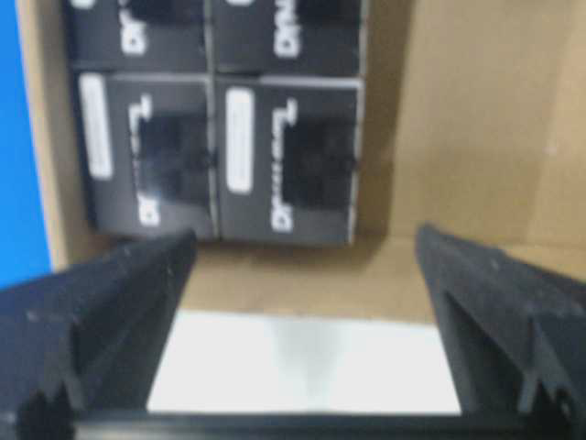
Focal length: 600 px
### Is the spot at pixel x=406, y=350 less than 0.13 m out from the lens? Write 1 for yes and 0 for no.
0

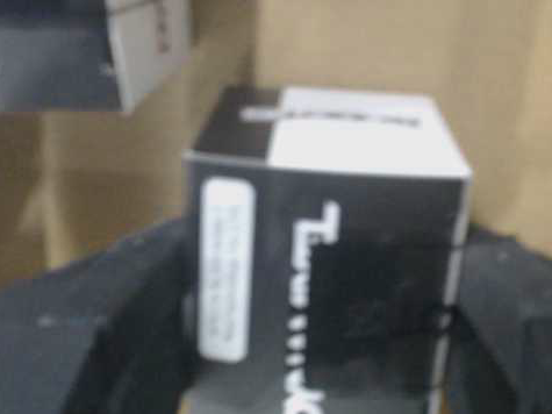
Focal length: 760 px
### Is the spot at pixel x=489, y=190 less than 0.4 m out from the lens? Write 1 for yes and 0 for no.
1

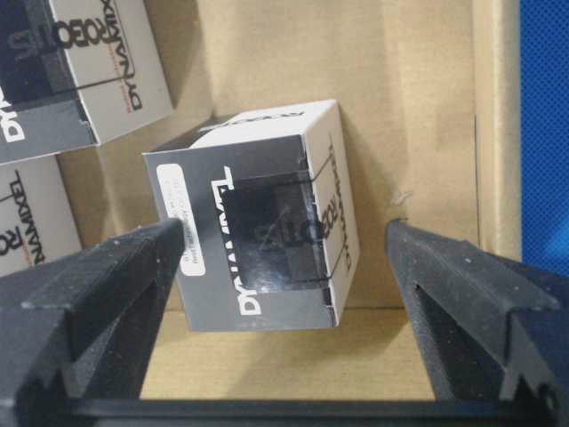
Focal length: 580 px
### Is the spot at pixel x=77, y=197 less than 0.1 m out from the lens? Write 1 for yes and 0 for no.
0

